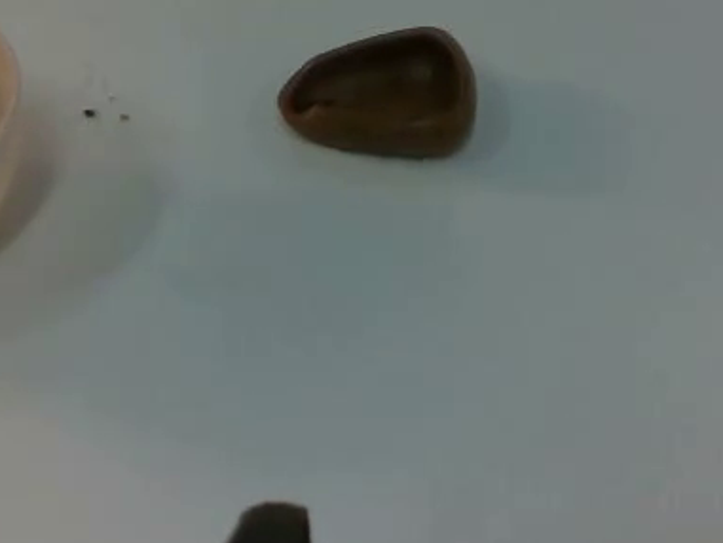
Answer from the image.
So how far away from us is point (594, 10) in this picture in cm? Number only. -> 61.7
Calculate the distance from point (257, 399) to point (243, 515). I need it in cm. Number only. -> 5.2
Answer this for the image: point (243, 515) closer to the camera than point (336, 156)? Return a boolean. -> true
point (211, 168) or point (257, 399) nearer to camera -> point (257, 399)
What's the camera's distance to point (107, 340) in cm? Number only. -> 48.4
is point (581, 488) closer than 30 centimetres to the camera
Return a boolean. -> false
